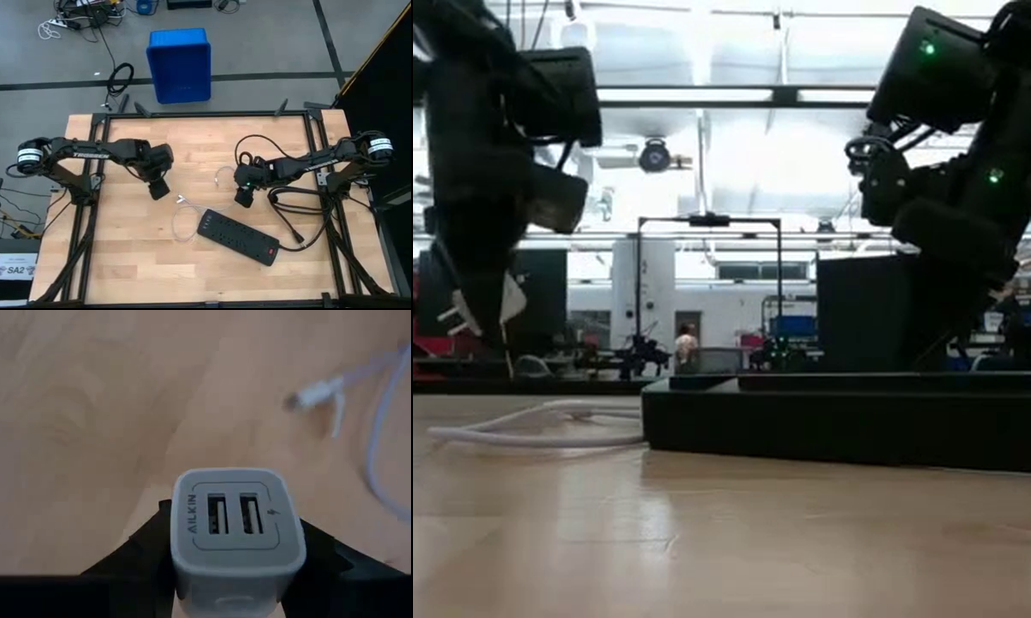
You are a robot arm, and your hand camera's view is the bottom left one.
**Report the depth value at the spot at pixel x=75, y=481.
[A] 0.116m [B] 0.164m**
B

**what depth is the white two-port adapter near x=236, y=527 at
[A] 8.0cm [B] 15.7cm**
A

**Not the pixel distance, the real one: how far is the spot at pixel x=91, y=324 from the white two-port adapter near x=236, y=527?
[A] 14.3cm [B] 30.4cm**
A

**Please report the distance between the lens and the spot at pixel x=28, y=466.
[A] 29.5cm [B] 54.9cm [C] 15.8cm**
C

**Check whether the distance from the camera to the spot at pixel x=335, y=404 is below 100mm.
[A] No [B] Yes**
A

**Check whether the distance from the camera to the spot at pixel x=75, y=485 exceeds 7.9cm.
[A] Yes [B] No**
A

